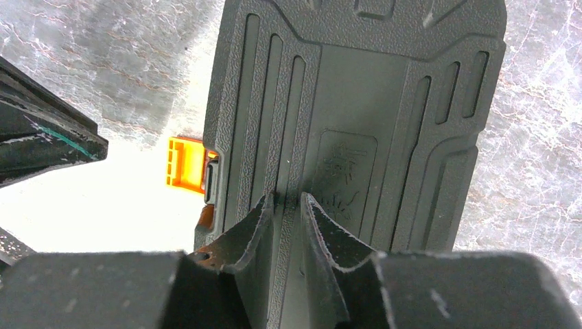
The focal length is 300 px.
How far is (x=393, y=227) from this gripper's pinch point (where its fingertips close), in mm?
57

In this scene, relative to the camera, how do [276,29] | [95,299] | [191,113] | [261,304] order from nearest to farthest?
[95,299] → [261,304] → [276,29] → [191,113]

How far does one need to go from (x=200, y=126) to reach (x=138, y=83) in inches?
2.00

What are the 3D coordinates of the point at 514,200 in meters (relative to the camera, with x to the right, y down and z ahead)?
(0.168, 0.026, 0.219)

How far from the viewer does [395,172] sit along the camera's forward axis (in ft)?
0.484

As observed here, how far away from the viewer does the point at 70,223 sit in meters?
0.224

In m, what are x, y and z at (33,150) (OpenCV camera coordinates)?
(-0.127, -0.008, 0.145)

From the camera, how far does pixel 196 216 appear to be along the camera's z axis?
0.728ft

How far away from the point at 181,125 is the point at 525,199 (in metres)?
0.258

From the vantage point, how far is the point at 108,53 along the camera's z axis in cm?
20.0

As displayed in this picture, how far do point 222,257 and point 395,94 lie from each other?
110 mm

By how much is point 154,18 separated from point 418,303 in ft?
0.739

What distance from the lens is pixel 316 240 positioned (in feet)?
0.286

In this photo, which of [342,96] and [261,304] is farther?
[342,96]

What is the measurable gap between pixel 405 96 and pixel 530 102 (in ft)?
0.434

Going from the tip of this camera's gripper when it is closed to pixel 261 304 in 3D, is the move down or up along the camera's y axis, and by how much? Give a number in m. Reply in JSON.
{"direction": "down", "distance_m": 0.027}

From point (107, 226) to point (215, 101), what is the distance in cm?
15.3

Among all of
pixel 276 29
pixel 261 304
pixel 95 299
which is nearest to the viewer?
pixel 95 299

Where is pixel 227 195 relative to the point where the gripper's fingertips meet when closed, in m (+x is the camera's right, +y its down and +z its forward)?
(-0.030, -0.002, 0.001)

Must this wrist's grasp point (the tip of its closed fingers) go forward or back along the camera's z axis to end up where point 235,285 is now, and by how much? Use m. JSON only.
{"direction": "back", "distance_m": 0.099}

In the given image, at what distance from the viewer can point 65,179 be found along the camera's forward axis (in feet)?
0.712

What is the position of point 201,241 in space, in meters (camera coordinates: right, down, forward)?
(-0.047, 0.040, 0.157)

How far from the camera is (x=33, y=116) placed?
5.33 inches

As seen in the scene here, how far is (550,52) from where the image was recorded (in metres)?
0.199

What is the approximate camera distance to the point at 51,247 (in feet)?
0.747

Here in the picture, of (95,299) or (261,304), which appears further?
(261,304)
